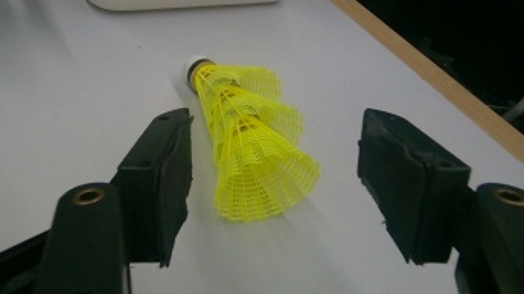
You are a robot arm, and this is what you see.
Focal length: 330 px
Q: How much distance separates the camera from the skirt?
A: 0.192 m
Q: wondering how long the skirt is
A: 0.104 m
